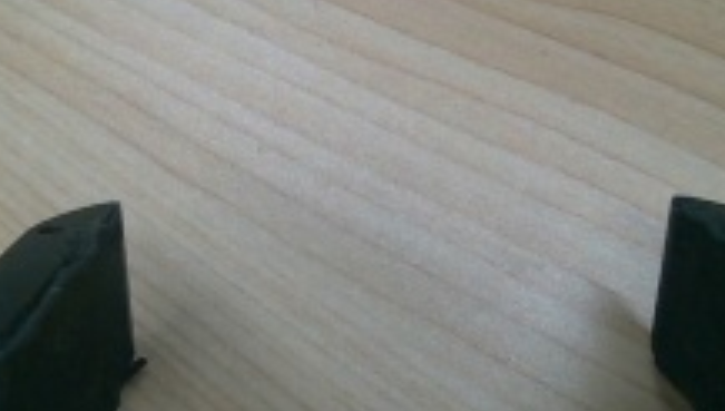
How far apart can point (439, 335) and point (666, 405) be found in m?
0.03

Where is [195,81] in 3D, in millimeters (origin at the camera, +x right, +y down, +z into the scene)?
(-29, -22, 126)

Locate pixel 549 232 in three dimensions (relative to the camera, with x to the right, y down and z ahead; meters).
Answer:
(0.029, 0.004, 0.115)

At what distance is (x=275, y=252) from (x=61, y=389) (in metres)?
0.05

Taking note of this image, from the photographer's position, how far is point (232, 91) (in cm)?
12.5

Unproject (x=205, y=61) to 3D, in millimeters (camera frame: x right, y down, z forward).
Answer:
(-28, -26, 128)

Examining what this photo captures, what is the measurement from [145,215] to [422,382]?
0.05m

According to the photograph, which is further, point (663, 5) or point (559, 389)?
point (663, 5)

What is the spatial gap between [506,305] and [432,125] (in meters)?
0.03

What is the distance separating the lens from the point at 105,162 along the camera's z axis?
0.387ft

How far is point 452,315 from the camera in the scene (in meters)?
0.11

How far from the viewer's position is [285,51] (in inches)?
5.11

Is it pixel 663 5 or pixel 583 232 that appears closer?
pixel 583 232

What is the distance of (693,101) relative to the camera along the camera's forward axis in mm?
128

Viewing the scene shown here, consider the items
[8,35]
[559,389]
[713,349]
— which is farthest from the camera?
[8,35]

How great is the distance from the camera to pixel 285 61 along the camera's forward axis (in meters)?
0.13

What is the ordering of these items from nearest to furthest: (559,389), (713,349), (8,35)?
(713,349), (559,389), (8,35)

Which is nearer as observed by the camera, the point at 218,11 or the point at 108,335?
the point at 108,335

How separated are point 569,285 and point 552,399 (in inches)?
0.69

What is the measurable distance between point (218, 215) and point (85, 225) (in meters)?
0.04

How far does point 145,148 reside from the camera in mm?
120

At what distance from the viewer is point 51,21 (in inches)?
5.16

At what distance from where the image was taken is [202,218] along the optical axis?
0.374 feet
